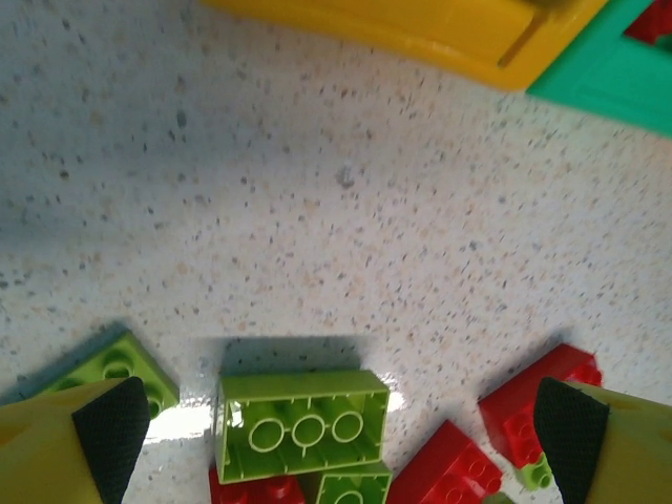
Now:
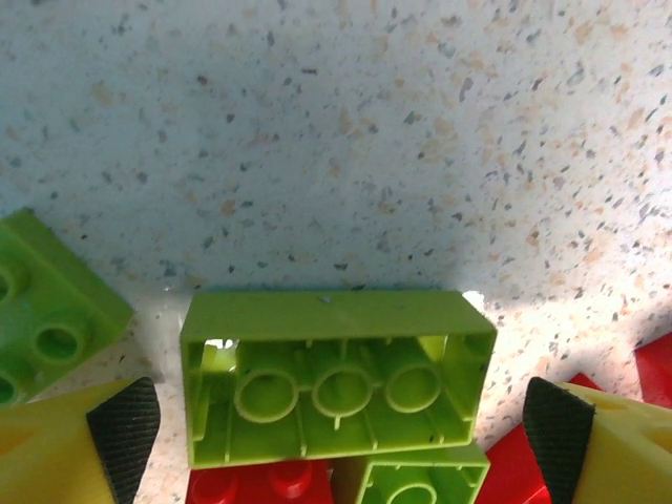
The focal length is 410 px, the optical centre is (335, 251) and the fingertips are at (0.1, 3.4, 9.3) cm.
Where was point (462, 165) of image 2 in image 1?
[368, 299]
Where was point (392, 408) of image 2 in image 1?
[335, 440]
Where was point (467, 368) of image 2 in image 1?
[375, 413]
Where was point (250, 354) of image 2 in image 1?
[258, 409]
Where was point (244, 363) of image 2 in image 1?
[253, 415]
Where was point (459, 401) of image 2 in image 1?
[372, 434]
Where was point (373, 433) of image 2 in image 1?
[324, 457]
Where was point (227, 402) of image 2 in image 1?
[237, 445]
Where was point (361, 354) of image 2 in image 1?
[317, 408]
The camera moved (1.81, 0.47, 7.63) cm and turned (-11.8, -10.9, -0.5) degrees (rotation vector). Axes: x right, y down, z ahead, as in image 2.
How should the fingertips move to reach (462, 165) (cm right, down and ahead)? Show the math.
Match in image 1: (368, 299)
Lens distortion: small
With the camera's turn undone = (368, 299) rotated by (11.8, 10.9, 0.5) degrees = (449, 215)
Parallax in y = 215 - 165 = 50 px
Pixels from centre = 215 - 251 = -36 px
Depth = (focal length × move down - pixels from centre × move ahead) / parallax = (410 × 0.47 - (-36) × 7.63) / 50 = (192.7 - (-274.68)) / 50 = 467.38 / 50 = 9.3 cm
Right of the camera = (x - centre x) × depth / focal length = (462 - 335) × 9.3 / 410 = 2.9 cm
Down from the camera = (y - centre y) × depth / focal length = (165 - 251) × 9.3 / 410 = -2.0 cm
From the fingertips = (right, down, depth) - fingertips = (2.9, -2.0, 9.3) - (0.1, 3.4, 9.3) = (2.8, -5.4, 0.0) cm
Is that point where the fingertips would close? no
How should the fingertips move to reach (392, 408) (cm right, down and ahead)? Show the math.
Match in image 1: (335, 440)
Lens distortion: small
With the camera's turn undone = (335, 440) rotated by (11.8, 10.9, 0.5) degrees = (410, 348)
Parallax in y = 348 - 408 = -60 px
Pixels from centre = 348 - 251 = 97 px
Depth = (focal length × move down - pixels from centre × move ahead) / parallax = (410 × 0.47 - 97 × 7.63) / (-60) = (192.7 - 740.11) / (-60) = -547.41 / (-60) = 9.1 cm
Right of the camera = (x - centre x) × depth / focal length = (392 - 335) × 9.1 / 410 = 1.3 cm
Down from the camera = (y - centre y) × depth / focal length = (408 - 251) × 9.1 / 410 = 3.5 cm
From the fingertips = (right, down, depth) - fingertips = (1.3, 3.5, 9.1) - (0.1, 3.4, 9.3) = (1.2, 0.1, -0.2) cm
Is that point where the fingertips would close? yes
